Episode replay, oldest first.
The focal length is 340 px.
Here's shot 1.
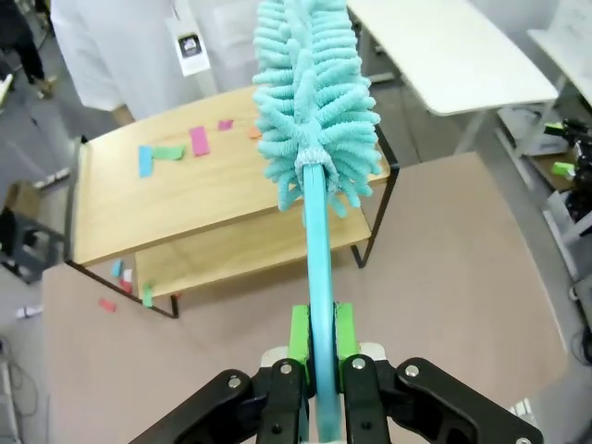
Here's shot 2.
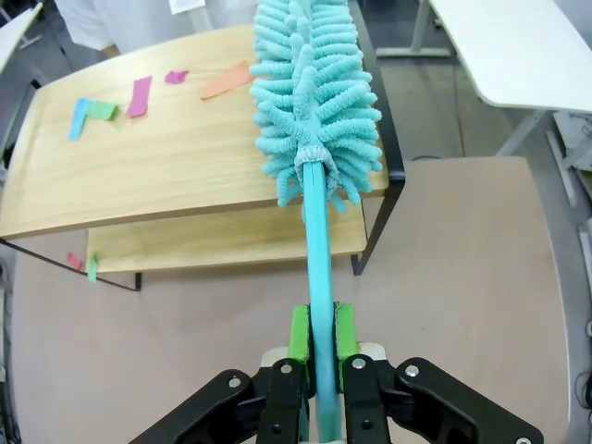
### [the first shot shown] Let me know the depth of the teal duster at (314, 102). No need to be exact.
Approximately 0.15 m

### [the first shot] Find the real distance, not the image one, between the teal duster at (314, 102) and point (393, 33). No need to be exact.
Approximately 1.12 m

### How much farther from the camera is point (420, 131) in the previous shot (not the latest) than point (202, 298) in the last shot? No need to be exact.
1.27 m

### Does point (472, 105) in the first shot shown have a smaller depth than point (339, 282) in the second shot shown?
No

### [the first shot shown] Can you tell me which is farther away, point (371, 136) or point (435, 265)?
Point (435, 265)

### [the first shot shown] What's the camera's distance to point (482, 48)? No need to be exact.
Approximately 0.99 m

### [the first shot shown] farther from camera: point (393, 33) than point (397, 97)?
No

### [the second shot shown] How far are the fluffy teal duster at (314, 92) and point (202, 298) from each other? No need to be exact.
Approximately 0.48 m

